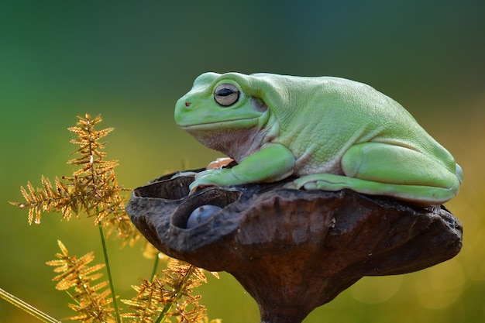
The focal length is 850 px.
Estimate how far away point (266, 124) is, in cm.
21.5
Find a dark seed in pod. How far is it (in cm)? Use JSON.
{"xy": [201, 214], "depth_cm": 19.3}
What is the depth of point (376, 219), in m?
0.195
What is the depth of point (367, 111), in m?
0.212
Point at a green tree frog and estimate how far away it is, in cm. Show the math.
Pixel: (314, 137)
Edges: (175, 107), (461, 170)
Size in the image = sqrt((461 - 175)^2 + (170 - 107)^2) = 293 px
Real size: about 7.3 cm
Distance = focal length * real size / size in the image = 850 * 7.3 / 293 = 21.2 cm
